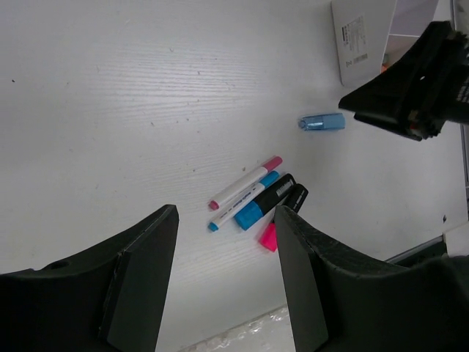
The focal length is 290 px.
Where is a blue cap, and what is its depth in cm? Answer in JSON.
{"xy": [251, 213], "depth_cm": 37.9}
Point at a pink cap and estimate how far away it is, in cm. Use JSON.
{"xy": [267, 240], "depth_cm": 39.4}
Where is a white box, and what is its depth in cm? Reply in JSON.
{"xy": [374, 28], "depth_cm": 39.9}
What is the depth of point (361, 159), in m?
0.49
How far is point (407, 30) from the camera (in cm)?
43.8
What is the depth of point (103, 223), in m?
0.31
